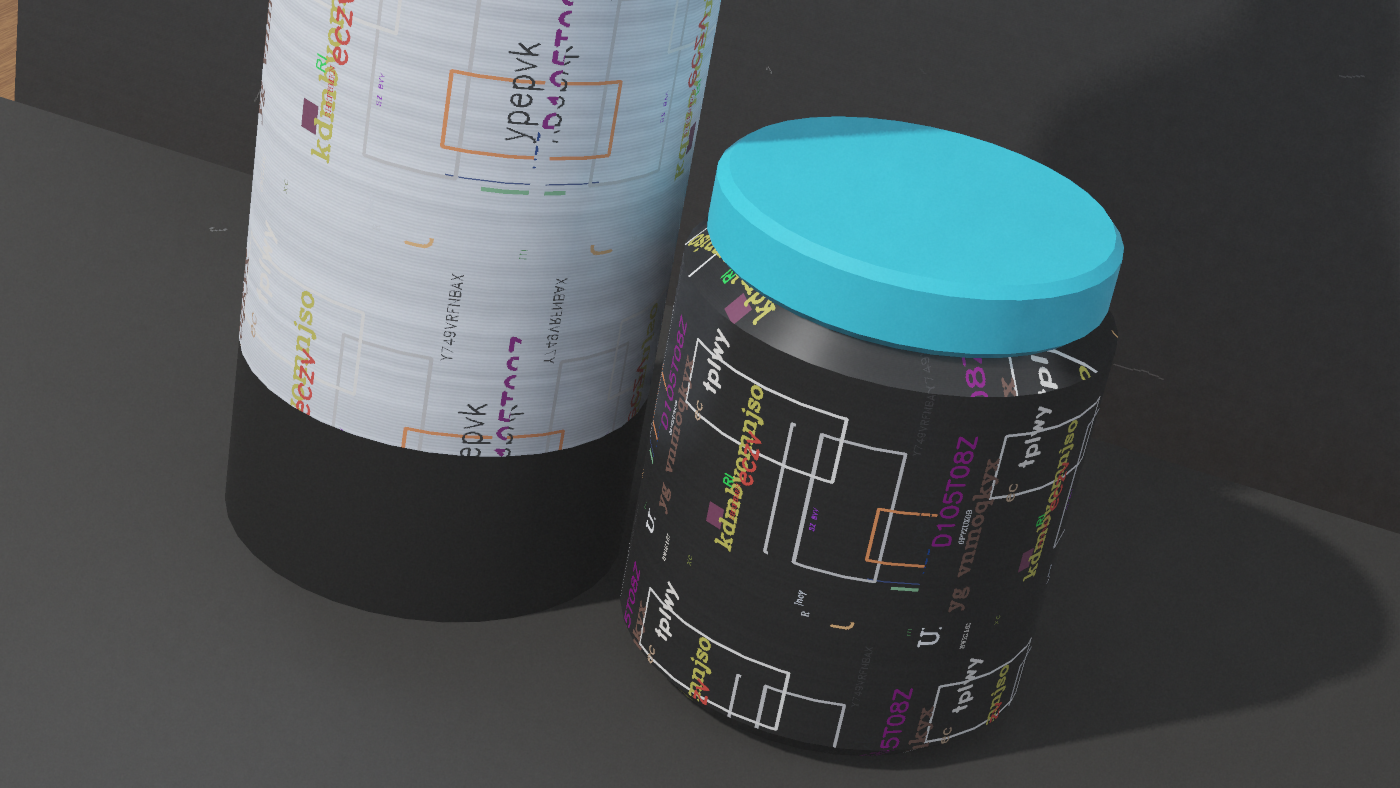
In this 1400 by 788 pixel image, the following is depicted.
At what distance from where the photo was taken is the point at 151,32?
0.730 meters

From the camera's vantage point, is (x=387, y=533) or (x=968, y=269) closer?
(x=968, y=269)

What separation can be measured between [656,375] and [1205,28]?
17.1 cm

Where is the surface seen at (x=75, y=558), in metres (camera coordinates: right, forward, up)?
(-0.128, 0.488, -0.034)

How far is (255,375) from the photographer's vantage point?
48.6 centimetres

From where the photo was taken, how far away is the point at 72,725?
0.440 metres

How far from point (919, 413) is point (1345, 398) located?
259 millimetres

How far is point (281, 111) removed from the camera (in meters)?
0.458

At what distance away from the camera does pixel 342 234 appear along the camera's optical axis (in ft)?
1.490

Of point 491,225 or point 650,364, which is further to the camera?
point 650,364

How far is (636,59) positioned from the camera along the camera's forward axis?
44.2cm

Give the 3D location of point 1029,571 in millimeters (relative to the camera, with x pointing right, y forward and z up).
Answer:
(64, 463, -35)

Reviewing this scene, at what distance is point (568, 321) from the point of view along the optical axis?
1.523 ft

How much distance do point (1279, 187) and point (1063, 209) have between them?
0.191 m

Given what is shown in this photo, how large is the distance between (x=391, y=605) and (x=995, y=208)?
0.147 metres

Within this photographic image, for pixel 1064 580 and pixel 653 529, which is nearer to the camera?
pixel 653 529

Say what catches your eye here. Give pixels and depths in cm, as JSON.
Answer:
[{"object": "jar", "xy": [869, 432], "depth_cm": 43.2}]

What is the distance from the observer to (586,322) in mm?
467
